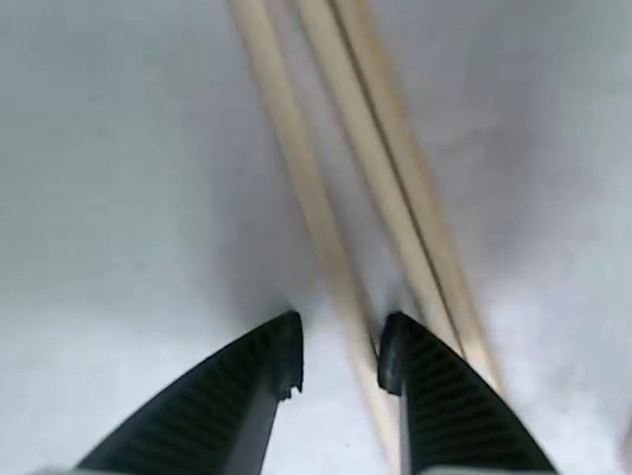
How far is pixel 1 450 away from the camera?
150 millimetres

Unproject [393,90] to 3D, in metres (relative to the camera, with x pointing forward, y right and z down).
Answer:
(0.120, 0.017, -0.033)

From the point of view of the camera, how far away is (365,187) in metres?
0.13

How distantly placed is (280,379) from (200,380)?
0.068 ft

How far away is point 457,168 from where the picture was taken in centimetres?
12.7

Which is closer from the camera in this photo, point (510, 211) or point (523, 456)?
point (523, 456)

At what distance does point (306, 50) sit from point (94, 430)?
0.12 meters

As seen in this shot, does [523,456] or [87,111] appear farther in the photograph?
[87,111]

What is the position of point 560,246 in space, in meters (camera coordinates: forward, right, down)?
(0.133, 0.061, 0.002)

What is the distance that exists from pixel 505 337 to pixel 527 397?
0.068ft

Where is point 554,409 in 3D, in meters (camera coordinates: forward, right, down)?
(0.150, 0.067, 0.049)

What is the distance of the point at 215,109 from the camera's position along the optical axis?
0.397 ft

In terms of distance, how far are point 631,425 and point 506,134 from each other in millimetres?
95

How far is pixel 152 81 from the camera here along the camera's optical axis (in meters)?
0.12

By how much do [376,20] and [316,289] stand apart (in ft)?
0.21

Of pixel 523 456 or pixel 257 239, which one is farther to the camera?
pixel 257 239

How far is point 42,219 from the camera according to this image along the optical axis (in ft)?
0.42

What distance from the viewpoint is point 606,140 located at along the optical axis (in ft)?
0.41

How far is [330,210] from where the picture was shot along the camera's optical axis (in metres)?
0.13

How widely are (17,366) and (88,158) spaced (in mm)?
60

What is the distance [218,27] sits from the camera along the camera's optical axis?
115 mm
